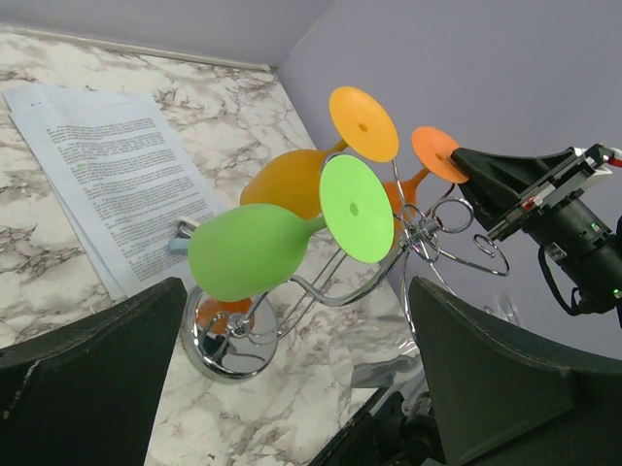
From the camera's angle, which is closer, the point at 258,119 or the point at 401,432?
the point at 401,432

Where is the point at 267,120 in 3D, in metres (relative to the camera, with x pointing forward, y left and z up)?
(0.808, 0.099, 0.248)

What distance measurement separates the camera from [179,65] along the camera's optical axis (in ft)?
2.302

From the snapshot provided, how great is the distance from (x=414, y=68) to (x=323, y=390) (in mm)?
623

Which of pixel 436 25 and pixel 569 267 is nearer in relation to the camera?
pixel 569 267

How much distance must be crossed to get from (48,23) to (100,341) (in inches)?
25.77

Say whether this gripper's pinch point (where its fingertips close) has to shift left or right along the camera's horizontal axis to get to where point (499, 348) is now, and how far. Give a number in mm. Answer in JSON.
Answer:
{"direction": "right", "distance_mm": 46}

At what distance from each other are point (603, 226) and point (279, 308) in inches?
17.11

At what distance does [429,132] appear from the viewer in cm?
40.4

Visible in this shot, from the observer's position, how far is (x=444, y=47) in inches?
27.75

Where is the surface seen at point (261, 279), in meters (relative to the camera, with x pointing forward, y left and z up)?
(0.311, 0.043, -0.034)

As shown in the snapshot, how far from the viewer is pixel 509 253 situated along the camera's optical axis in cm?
72.3

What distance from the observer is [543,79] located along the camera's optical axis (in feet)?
2.035

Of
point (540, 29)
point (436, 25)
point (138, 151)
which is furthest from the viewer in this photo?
point (436, 25)

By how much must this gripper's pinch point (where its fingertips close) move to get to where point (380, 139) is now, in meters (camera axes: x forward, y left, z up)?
(0.179, -0.064, 0.104)

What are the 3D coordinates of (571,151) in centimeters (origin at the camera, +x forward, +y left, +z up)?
(37.2, -25.4, 8.5)

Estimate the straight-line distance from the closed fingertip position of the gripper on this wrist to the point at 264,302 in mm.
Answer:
439

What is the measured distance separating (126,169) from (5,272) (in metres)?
0.202

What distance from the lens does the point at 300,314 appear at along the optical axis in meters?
0.632

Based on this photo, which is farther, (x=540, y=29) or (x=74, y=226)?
(x=540, y=29)

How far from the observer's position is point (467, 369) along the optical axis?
9.4 centimetres

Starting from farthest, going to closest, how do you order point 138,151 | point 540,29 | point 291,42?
point 291,42 → point 540,29 → point 138,151

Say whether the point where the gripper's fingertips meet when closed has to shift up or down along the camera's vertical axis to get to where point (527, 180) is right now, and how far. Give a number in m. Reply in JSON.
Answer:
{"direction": "up", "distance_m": 0.076}

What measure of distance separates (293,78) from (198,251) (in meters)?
0.728

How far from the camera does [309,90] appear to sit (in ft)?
2.988

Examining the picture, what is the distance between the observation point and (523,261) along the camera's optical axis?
711 millimetres

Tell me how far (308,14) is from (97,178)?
0.585 m
